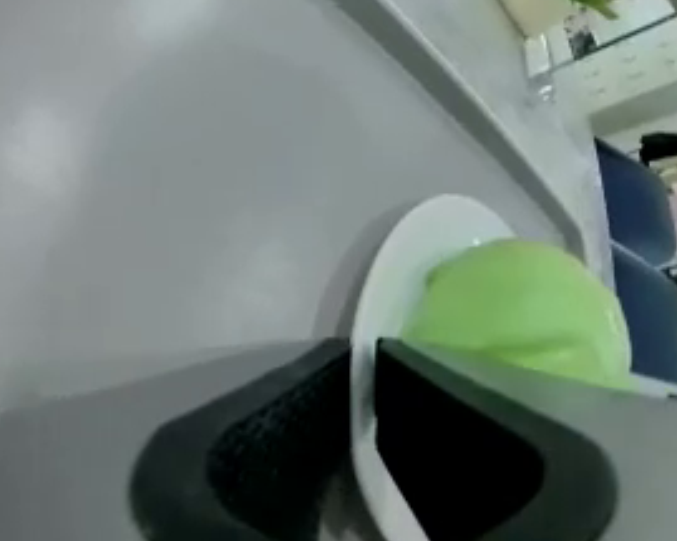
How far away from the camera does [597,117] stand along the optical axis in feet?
10.392

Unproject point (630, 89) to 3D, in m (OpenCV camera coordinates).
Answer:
(2.913, -1.621, 2.862)

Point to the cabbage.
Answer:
[509, 308]

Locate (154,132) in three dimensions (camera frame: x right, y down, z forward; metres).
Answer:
(-0.051, -0.035, 0.094)

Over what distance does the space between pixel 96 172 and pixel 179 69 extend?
0.134 ft

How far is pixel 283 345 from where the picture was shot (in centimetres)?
11.8

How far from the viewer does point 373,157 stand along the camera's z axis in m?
0.155

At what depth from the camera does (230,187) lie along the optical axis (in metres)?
0.110

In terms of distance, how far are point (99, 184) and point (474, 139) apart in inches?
7.94

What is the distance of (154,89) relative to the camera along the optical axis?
0.094 meters

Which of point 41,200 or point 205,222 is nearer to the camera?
point 41,200

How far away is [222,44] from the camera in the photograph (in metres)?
0.109

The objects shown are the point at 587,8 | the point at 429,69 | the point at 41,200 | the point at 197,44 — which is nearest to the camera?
the point at 41,200

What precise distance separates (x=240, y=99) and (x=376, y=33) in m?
0.089

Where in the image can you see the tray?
[59, 152]

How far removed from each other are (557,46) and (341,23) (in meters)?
0.658

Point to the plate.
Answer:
(371, 388)

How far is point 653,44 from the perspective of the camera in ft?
9.015

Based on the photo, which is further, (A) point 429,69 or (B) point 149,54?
(A) point 429,69

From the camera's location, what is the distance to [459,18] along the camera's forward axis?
0.272 meters
